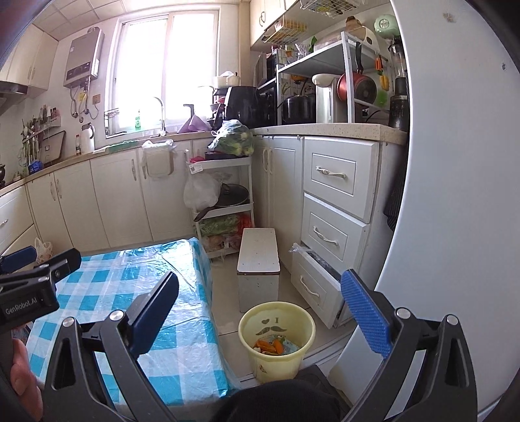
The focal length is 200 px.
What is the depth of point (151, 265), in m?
0.48
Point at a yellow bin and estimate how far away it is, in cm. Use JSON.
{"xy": [269, 318], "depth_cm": 60.8}
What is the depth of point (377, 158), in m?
0.42
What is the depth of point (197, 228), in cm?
111.3
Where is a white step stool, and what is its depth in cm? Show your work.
Location: (259, 264)
Endpoints: (236, 271), (280, 268)
Size in the image = sqrt((280 - 236)^2 + (271 - 268)^2) = 44 px
Physical size: about 16.5 cm
Depth = focal length * physical size / size in the image = 200 * 16.5 / 44 = 75.0 cm
